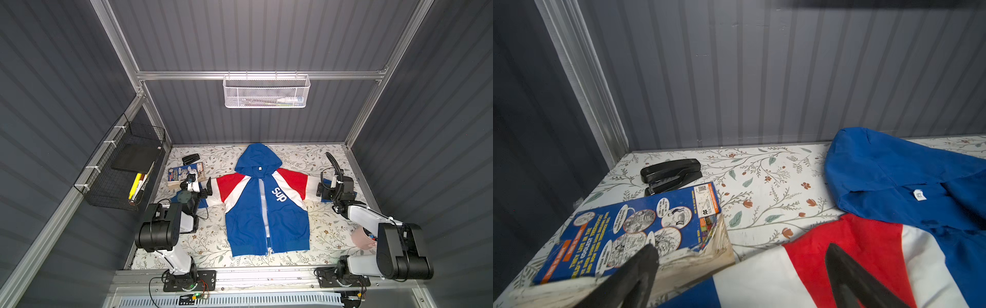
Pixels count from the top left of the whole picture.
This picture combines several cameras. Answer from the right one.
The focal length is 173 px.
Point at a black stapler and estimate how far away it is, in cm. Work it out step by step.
Location: (670, 173)
Edge pixels: (643, 181), (700, 168)
Size in pixels = √((700 − 643)² + (181 − 168)²) = 58 px
True size ≈ 9.9 cm
Depth = focal length × true size / size in pixels = 173 × 9.9 / 58 = 29.5 cm
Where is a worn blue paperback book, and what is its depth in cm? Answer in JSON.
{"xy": [631, 229], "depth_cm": 21.8}
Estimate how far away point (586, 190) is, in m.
0.37
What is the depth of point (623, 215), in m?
0.24
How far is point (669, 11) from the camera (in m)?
0.34
